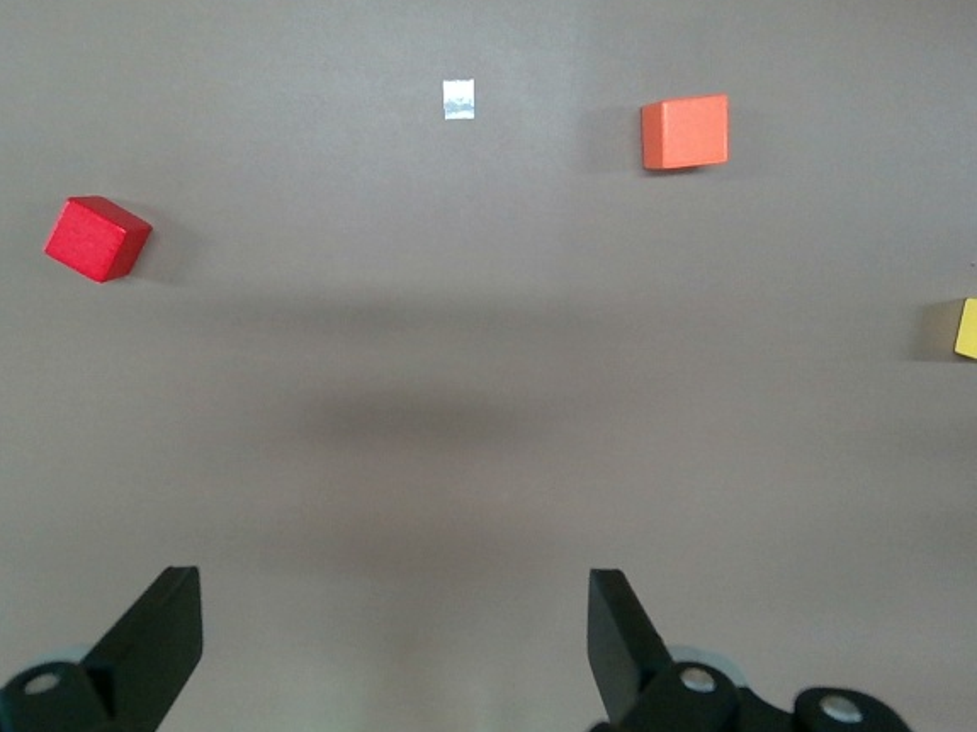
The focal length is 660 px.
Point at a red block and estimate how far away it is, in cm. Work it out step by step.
Location: (99, 238)
Edge pixels: (80, 273), (114, 204)
Apparent size = √((114 - 80)² + (273 - 204)²) = 77 px
True size ≈ 6.0 cm
Depth = focal length × true size / apparent size = 660 × 6.0 / 77 = 51.4 cm
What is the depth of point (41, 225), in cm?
54.0
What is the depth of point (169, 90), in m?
0.515
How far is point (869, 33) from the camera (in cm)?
51.3
